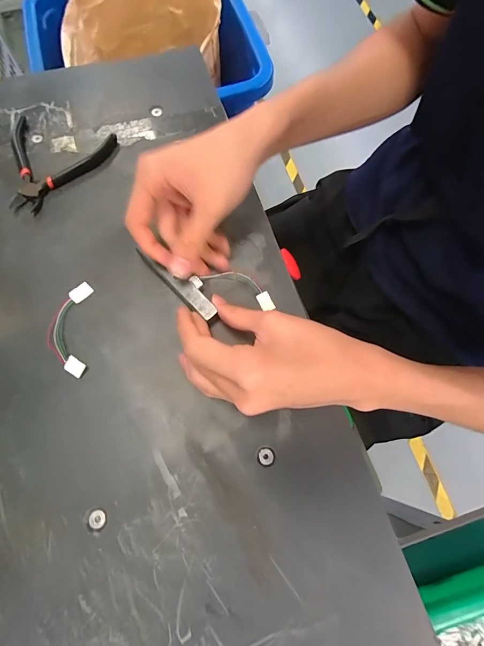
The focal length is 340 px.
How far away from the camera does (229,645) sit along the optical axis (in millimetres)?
222

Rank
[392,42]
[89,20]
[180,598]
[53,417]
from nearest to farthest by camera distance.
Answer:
[180,598], [53,417], [392,42], [89,20]

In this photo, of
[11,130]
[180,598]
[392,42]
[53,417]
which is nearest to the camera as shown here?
[180,598]

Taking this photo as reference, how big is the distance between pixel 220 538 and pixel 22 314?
0.240 m

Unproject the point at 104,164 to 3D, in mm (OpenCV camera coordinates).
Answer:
(-144, -166, 355)

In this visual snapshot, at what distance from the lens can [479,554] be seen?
1.065ft

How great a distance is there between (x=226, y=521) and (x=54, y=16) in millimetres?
1113

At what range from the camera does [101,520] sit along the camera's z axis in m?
0.245

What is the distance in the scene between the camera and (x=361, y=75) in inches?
12.52

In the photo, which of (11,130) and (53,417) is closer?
(53,417)

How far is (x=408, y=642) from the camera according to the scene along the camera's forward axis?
0.231 m

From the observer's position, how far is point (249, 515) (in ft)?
0.811

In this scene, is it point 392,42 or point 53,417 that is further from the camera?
point 392,42

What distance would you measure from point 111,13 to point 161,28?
0.141 metres

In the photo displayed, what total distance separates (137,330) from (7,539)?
17.2 cm

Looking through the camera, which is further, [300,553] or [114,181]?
[114,181]

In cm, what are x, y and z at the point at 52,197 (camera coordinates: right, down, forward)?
(-18.9, -12.5, 33.9)

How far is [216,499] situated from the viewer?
0.818 ft

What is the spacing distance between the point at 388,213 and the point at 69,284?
1.191 feet

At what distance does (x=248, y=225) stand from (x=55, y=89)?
28.5cm

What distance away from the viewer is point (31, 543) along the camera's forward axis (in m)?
0.236

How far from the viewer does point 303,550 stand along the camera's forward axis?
244mm

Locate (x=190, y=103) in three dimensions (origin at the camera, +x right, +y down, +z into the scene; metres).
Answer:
(-0.059, -0.252, 0.389)
